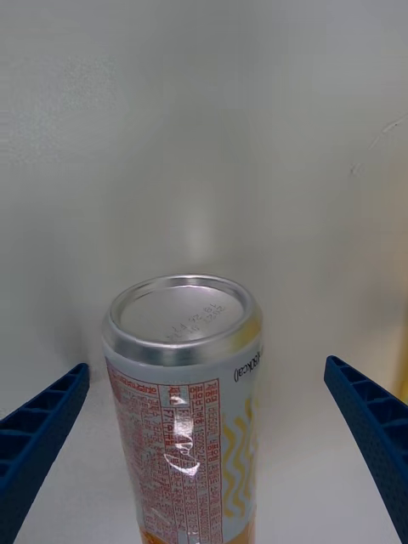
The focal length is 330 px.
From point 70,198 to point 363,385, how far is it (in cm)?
12.5

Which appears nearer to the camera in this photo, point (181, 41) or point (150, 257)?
point (181, 41)

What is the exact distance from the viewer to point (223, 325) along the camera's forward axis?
0.096 metres

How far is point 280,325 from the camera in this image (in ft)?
0.503

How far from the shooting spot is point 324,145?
0.407 ft

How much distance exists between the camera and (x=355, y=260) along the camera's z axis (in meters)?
0.148

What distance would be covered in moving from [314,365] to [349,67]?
130mm

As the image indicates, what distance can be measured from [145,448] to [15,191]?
92mm

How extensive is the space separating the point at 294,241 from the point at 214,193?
4.0cm

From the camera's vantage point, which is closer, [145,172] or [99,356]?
[145,172]

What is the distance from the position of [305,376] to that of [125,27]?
0.537 feet

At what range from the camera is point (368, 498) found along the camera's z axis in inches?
9.18

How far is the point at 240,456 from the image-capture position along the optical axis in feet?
0.349

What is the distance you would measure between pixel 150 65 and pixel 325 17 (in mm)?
59

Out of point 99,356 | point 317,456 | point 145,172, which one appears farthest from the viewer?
point 317,456

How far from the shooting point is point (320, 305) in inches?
6.06

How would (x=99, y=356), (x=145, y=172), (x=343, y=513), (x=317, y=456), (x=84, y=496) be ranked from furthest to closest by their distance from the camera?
(x=343, y=513), (x=317, y=456), (x=84, y=496), (x=99, y=356), (x=145, y=172)

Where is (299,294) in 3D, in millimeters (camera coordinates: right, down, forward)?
(43, 10, 149)

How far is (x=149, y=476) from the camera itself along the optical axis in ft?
0.354

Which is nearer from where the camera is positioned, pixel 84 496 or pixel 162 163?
pixel 162 163

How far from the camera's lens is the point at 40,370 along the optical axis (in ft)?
0.443

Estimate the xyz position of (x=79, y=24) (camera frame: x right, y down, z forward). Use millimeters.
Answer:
(-35, -71, 94)

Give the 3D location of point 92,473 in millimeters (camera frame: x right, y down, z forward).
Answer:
(-55, 100, 164)
